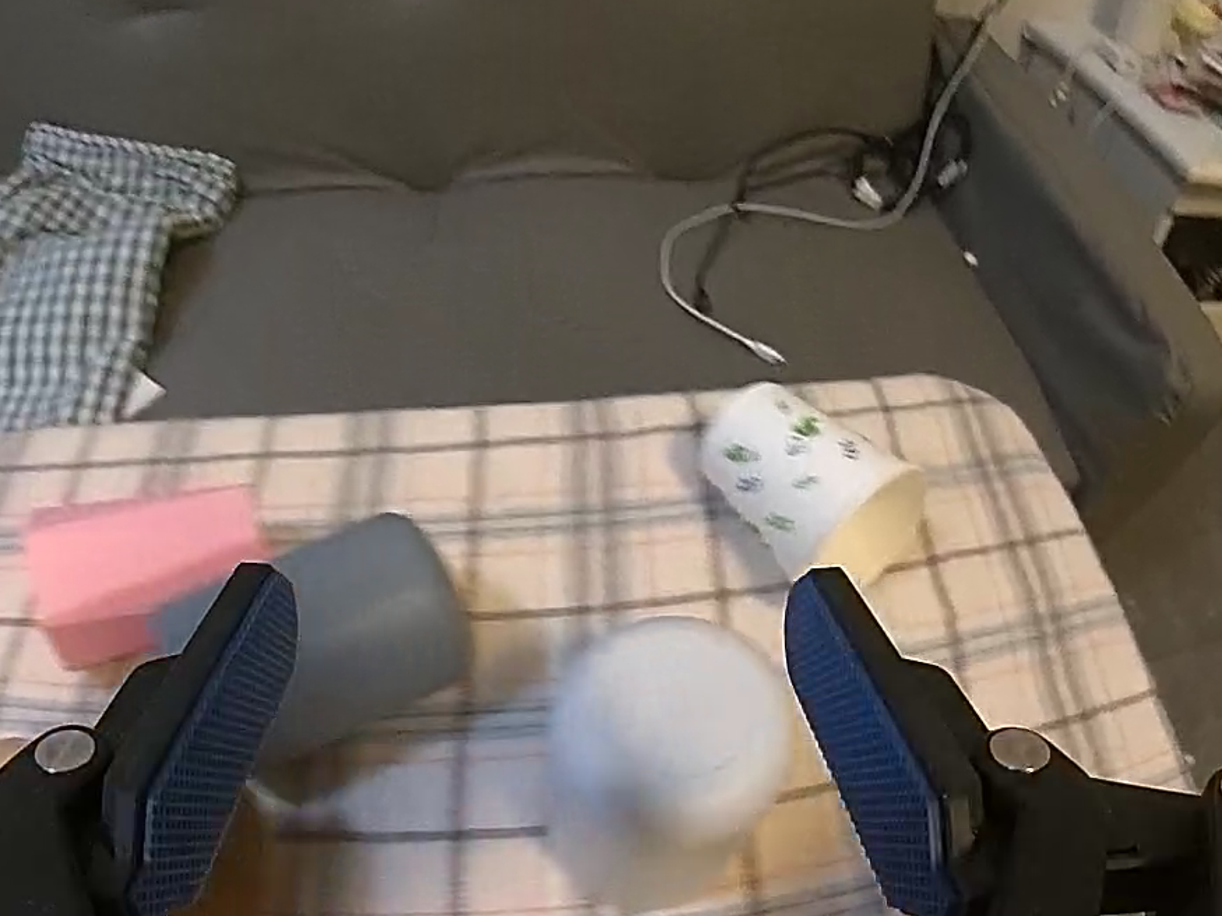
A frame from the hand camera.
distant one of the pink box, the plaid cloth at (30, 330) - The plaid cloth
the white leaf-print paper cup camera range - 31.1 cm
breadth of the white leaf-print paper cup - 5.7 cm
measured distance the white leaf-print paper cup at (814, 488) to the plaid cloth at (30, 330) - 68.9 cm
